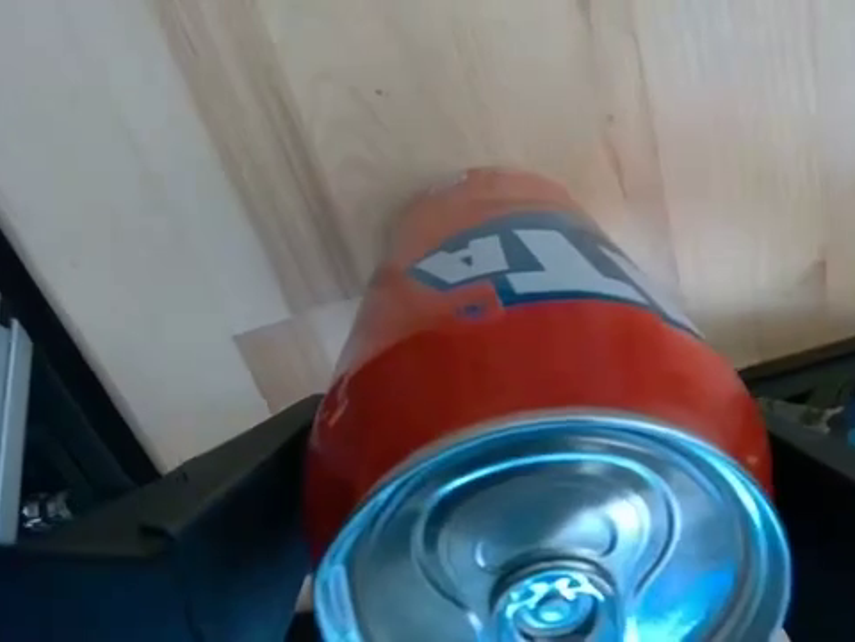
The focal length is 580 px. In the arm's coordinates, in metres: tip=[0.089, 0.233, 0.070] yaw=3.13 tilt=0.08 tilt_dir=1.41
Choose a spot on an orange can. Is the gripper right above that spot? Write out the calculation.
Orange can: pixel (526, 402)
Where the gripper would land: (534, 419)
Offset right in the image ≈ -0.004 m
Offset up in the image ≈ 0.027 m
Image right, in the arm's axes = (cos(yaw), sin(yaw)) = (cos(3.13), sin(3.13)) = (-1.000, 0.012)
Image up, in the arm's axes = (-sin(yaw), cos(yaw)) = (-0.012, -1.000)
Move = offset right × image right + offset up × image up = -0.004 × (-1.000, 0.012) + 0.027 × (-0.012, -1.000) = (0.004, -0.027) m
Target = tip + move = (0.089, 0.233) + (0.004, -0.027) = (0.093, 0.206) m
Distance to move = √(0.004² + (-0.027)²) = 0.027 m
Lined up (within 0.02 m)? 0.027 ≥ 0.02, so no
